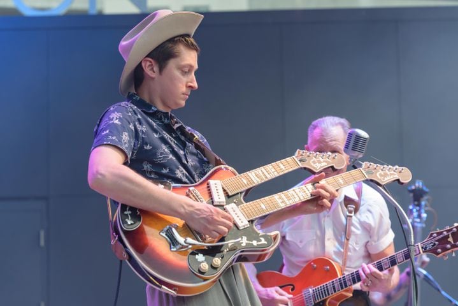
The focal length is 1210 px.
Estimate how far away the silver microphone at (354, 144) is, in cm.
455.1
